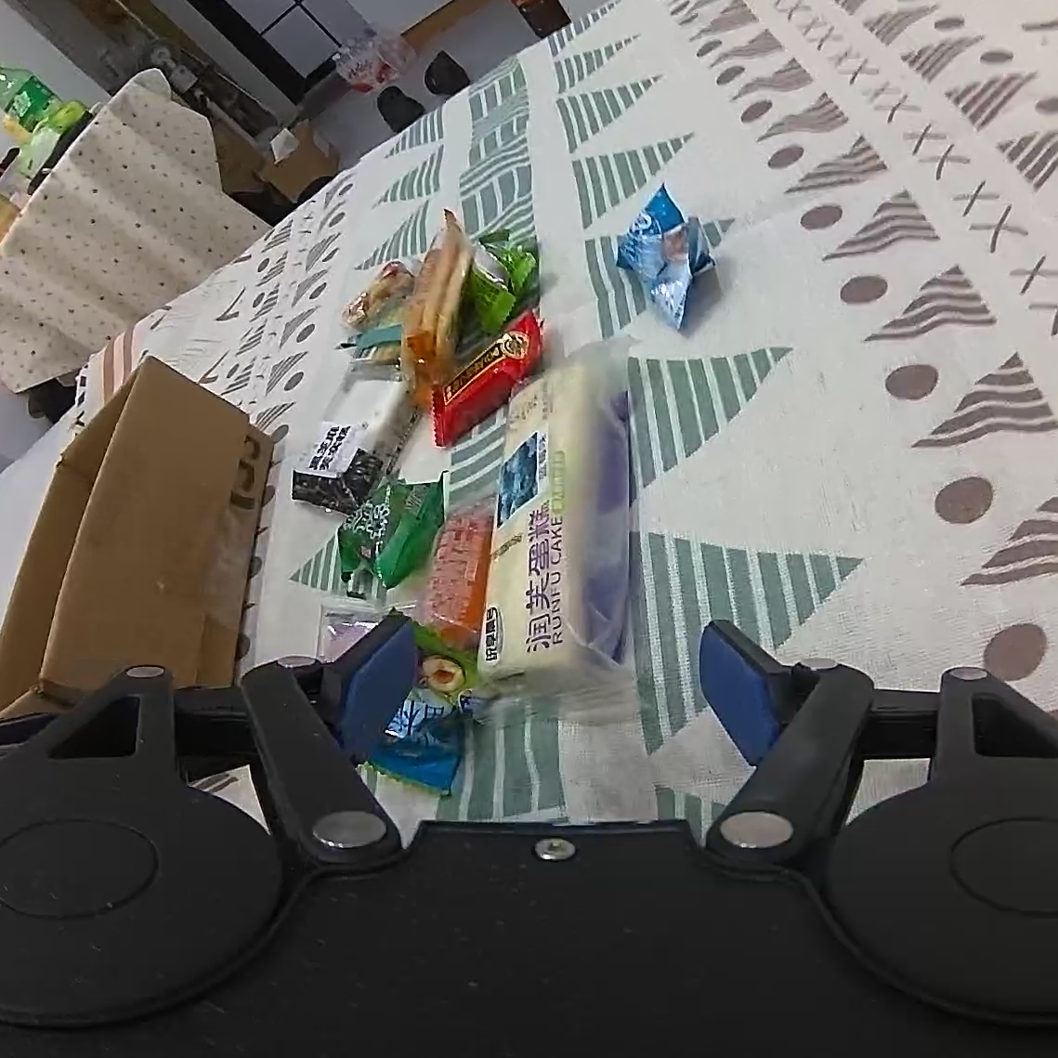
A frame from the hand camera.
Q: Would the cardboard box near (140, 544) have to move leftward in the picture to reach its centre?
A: no
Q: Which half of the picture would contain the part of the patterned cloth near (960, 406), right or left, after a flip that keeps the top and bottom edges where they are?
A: left
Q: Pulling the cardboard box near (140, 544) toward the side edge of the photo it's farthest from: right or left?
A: right
